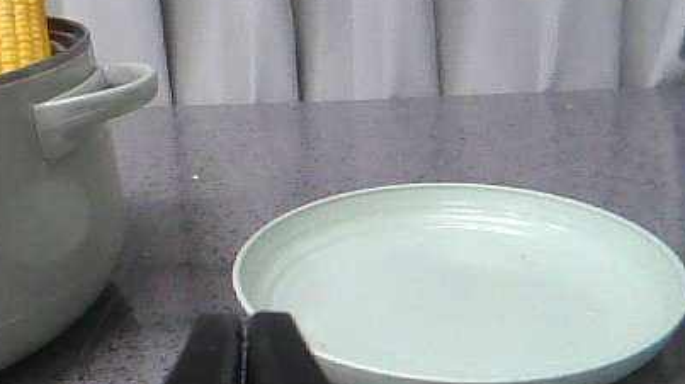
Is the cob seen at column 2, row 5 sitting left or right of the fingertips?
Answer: Left
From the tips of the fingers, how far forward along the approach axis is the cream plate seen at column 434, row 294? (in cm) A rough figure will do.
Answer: 25 centimetres
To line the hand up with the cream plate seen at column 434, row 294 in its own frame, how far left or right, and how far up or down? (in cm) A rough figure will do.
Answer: Right by 9 centimetres, down by 13 centimetres
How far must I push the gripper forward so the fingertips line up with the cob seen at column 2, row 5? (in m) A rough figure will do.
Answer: 0.31 metres
